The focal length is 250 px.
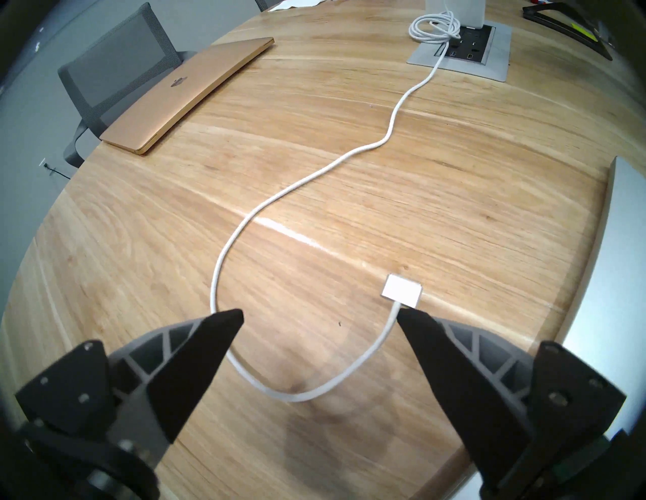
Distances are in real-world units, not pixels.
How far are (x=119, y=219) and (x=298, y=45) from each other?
1.242 feet

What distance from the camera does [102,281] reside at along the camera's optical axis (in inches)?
8.29

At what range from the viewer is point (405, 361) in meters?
0.132

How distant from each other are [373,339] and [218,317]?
0.293ft

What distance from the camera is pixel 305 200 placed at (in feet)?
0.658

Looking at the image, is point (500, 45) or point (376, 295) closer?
point (376, 295)

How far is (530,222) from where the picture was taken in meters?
0.152

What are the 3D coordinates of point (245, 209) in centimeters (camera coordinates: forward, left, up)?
(21.1, 6.6, 3.4)

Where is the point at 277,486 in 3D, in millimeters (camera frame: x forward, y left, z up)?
(113, 24, -132)

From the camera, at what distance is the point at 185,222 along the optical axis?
21.9cm

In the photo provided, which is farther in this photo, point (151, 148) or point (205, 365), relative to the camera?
point (151, 148)

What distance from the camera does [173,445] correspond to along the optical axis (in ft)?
0.431

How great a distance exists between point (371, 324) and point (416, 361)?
0.105 ft

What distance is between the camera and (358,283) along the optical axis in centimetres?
15.9

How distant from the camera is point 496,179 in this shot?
17.3 cm

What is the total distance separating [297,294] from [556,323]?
0.162 metres

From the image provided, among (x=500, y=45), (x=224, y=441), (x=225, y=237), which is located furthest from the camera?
(x=500, y=45)

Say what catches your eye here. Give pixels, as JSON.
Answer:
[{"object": "charging cable", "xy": [322, 170]}]
